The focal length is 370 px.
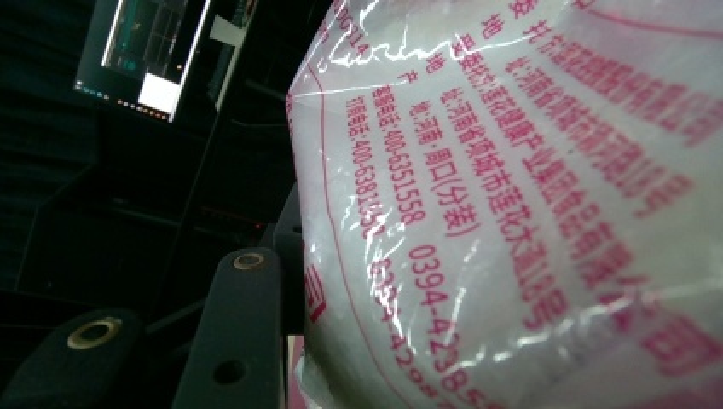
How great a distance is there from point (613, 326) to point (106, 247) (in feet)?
6.311

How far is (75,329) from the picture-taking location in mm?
65

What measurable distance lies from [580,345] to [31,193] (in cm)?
254.9

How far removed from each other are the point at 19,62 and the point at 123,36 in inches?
23.87

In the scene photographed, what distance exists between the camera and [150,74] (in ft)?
5.396

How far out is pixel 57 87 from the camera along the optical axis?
5.904ft

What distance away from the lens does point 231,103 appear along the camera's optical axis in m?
1.050

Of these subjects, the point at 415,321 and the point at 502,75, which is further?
the point at 502,75

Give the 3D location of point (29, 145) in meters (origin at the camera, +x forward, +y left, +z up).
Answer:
(1.842, 1.665, 0.297)

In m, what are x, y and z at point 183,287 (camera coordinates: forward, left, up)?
(1.429, 0.692, -0.320)

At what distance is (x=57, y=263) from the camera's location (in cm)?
153.6

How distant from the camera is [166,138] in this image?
6.203ft

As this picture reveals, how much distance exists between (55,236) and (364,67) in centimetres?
188.4

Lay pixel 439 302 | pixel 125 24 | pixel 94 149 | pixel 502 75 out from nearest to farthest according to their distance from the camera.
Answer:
pixel 439 302
pixel 502 75
pixel 125 24
pixel 94 149

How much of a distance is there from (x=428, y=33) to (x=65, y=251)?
75.64 inches

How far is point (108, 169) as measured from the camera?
6.214 ft

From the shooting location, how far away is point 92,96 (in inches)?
64.23

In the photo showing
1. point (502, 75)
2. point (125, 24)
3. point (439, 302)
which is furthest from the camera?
point (125, 24)

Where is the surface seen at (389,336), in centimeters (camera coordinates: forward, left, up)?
(6.3, -0.5, -2.3)

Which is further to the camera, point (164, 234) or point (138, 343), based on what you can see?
point (164, 234)

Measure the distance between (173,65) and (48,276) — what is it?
41.27 inches

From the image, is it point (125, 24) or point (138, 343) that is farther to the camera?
point (125, 24)

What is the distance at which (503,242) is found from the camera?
2.35 inches
